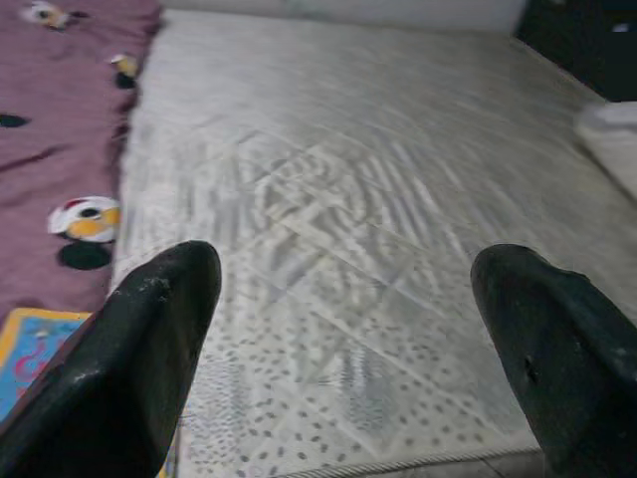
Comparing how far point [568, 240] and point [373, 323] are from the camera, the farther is point [568, 240].
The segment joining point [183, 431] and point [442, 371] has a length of 11 inches.
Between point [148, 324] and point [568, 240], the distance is 28 inches.
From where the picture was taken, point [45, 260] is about 18 inches away.
